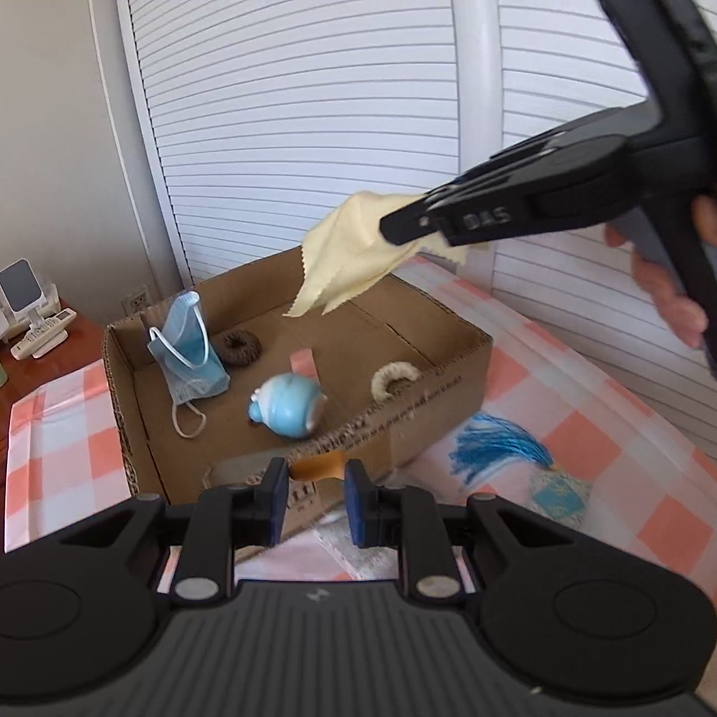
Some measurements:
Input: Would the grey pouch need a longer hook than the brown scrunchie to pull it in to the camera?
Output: no
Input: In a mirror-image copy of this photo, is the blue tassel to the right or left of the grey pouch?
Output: left
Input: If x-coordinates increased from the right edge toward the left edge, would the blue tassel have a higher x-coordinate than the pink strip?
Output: no
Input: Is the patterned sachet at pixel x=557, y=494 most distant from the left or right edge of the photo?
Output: left
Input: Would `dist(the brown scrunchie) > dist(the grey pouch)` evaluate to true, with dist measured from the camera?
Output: yes
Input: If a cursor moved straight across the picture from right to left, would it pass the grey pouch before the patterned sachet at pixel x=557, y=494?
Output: no
